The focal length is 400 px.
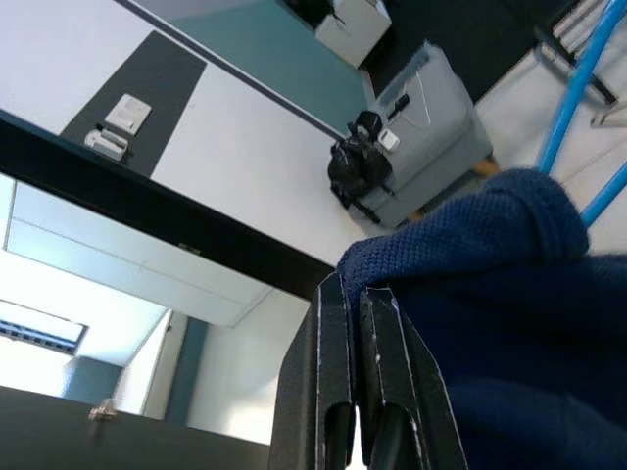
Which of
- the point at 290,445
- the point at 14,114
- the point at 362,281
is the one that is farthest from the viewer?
the point at 14,114

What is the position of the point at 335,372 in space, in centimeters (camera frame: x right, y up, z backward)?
(0.3, -2.4, -6.8)

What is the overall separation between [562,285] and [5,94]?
114.5cm

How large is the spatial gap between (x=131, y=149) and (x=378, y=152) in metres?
0.685

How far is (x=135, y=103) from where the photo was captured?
1085 millimetres

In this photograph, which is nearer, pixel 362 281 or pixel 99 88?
pixel 362 281

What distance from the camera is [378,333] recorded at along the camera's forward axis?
72 mm

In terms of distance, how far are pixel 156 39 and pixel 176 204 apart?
71.0 centimetres

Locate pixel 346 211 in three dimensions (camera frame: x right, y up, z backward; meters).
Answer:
(0.101, 0.070, -1.305)

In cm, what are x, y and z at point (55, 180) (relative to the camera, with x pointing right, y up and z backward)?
(-61.1, 12.1, -92.6)

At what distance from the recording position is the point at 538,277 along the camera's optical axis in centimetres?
8.7

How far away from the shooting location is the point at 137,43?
1.264 metres

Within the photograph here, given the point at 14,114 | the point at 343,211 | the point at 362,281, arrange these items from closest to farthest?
the point at 362,281 → the point at 14,114 → the point at 343,211

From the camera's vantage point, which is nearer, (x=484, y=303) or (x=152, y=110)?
(x=484, y=303)

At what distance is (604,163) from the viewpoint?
0.987 meters

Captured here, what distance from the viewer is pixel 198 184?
1.032m

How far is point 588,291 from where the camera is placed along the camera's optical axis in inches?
3.42

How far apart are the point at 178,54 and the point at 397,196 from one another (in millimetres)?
888

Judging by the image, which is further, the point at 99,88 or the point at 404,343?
the point at 99,88

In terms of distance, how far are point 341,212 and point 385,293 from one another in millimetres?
1207

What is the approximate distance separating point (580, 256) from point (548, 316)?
16mm

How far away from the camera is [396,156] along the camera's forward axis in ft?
3.886

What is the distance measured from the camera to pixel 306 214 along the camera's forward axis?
1.187 m
